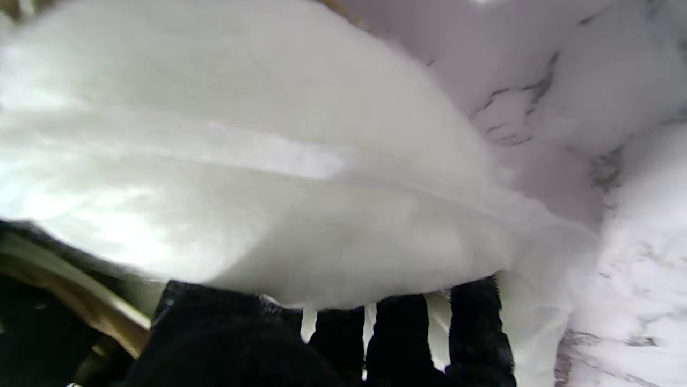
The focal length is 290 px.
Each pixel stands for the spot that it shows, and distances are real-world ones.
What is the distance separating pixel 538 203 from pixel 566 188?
0.052 ft

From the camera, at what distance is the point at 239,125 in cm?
7.8

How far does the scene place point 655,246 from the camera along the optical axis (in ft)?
0.377

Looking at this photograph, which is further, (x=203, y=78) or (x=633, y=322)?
(x=633, y=322)

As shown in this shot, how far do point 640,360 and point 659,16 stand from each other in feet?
0.577

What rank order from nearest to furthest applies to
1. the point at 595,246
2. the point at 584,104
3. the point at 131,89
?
1. the point at 131,89
2. the point at 584,104
3. the point at 595,246

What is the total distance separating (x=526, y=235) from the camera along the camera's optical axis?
0.109 meters

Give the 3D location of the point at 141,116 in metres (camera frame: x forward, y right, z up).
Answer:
(0.074, -0.049, 0.022)

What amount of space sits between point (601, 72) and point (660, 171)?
0.139ft

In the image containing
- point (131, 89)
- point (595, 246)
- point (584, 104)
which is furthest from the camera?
point (595, 246)

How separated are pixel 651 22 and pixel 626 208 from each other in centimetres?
6.6

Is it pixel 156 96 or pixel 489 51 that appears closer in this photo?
pixel 156 96

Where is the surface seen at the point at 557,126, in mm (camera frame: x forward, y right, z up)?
(103, 78, 28)

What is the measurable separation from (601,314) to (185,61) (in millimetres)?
211

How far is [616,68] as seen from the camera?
8.7 cm

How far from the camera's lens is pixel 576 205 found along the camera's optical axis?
0.388 feet

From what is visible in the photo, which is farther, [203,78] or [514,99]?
[514,99]

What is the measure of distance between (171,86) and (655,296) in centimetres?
20.6

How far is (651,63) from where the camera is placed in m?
0.083

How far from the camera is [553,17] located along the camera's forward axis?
0.086 m

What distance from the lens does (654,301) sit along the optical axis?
13.0 cm

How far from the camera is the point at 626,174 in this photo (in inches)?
4.07

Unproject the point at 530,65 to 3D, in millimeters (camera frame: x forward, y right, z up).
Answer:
(96, 64, 46)
